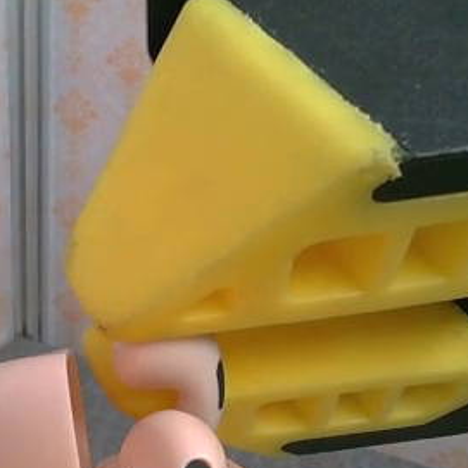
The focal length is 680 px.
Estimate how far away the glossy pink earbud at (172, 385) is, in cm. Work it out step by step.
True span ≈ 1.2 cm
Endpoints: (123, 385), (220, 385)
Apparent span = 220 - 123 = 97 px
Depth = focal length × true span / apparent span = 680 × 1.2 / 97 = 8.4 cm
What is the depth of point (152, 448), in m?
0.073
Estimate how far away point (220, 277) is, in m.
0.073
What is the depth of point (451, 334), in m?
0.102
